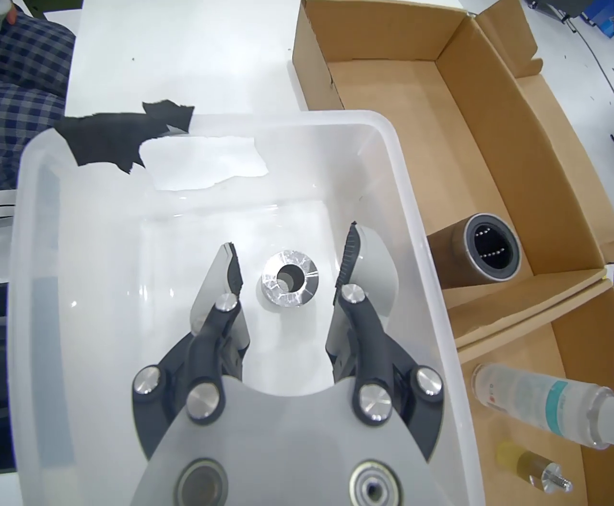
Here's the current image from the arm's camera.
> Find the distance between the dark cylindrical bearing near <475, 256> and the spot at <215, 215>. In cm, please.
20.3 cm
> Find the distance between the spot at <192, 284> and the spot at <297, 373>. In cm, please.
11.1 cm
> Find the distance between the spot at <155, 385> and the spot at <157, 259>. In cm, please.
14.6 cm
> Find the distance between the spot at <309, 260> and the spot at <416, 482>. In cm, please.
11.7 cm
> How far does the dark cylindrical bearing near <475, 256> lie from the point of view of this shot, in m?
0.149 m
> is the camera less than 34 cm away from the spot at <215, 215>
yes
